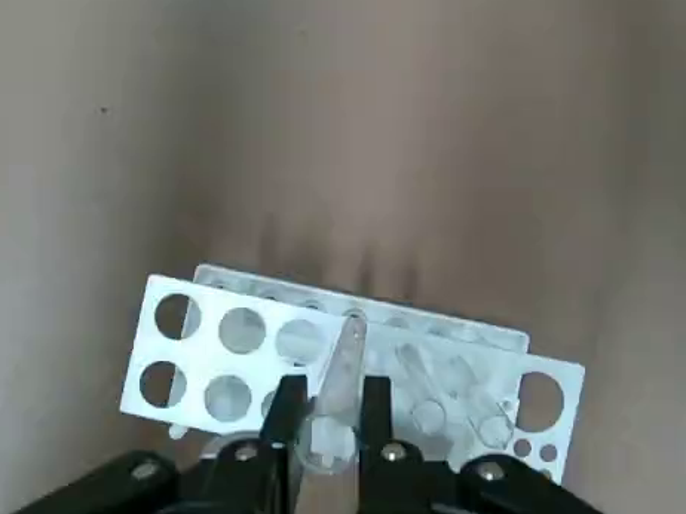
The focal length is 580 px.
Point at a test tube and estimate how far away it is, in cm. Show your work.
Location: (429, 416)
Endpoints: (398, 347), (437, 433)
Size in pixels = √((437 - 398)² + (433 - 347)²) = 94 px
Physical size ≈ 4.8 cm
Distance from the camera = focal length × physical size / size in pixels = 580 × 4.8 / 94 = 29.6 cm
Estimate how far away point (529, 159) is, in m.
0.388
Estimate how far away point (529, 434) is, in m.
0.295
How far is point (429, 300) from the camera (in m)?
0.384
